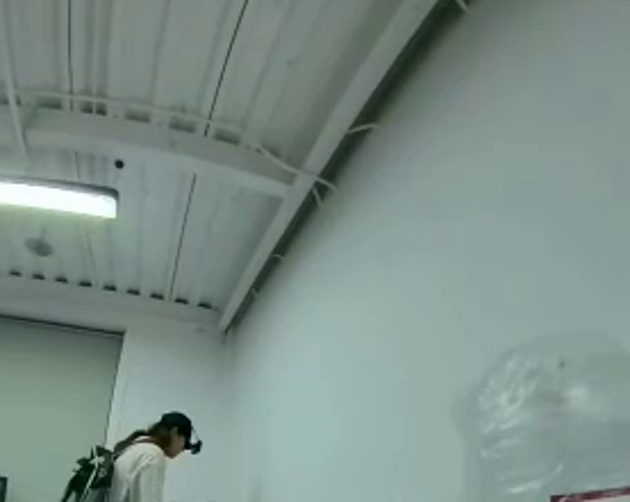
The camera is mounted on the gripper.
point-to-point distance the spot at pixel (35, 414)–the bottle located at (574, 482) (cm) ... 353
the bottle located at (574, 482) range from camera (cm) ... 26
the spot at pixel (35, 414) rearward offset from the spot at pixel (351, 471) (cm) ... 120
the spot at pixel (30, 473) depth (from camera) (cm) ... 189
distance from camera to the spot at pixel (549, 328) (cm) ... 63
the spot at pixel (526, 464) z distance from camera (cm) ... 30
